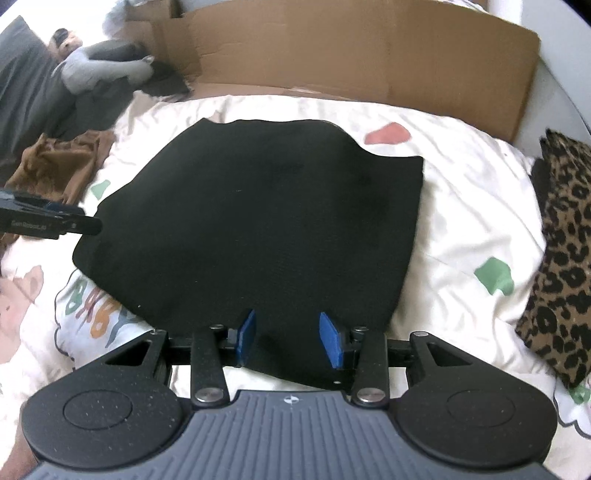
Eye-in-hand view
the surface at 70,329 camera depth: 0.21 meters
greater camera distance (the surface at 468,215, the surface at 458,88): The surface at 458,88
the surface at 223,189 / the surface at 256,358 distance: 0.18 meters
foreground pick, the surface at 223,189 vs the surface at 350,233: The surface at 350,233
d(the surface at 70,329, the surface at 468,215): 0.44 meters
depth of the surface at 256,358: 0.16 meters
